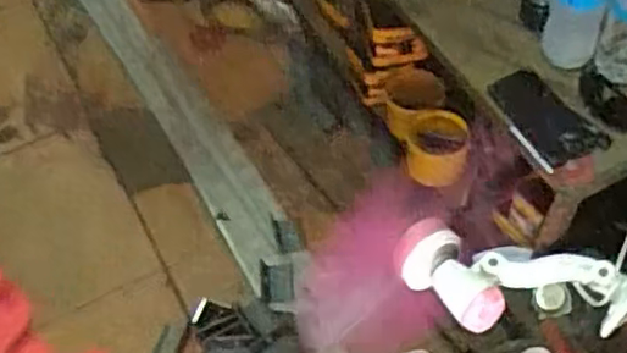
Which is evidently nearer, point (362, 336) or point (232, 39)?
point (362, 336)

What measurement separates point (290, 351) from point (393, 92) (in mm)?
501

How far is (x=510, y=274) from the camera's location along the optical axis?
0.818m

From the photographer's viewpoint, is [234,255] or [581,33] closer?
[581,33]

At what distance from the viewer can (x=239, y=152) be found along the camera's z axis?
162.6 cm

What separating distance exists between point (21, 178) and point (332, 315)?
697 mm

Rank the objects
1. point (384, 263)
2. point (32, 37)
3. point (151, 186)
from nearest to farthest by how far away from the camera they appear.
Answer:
point (384, 263)
point (151, 186)
point (32, 37)

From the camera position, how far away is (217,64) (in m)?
1.687

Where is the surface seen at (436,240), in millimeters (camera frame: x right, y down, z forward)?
(128, 66, 834)

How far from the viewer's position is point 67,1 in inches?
69.92

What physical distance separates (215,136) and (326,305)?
427mm

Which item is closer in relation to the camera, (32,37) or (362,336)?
(362,336)

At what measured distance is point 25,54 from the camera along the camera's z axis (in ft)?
5.745

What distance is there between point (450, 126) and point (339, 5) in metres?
0.325

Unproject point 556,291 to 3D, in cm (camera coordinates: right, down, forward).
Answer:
(32.4, 15.3, 105.4)

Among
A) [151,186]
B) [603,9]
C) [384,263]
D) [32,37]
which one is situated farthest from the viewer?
[32,37]

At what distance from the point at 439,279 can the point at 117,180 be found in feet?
3.162

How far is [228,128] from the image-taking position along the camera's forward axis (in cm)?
164.6

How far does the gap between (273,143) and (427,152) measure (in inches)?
12.99

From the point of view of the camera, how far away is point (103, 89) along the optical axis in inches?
66.58

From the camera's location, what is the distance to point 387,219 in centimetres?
144.1

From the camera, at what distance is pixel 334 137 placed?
1576mm

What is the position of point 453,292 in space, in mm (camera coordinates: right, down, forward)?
(143, 118, 818)
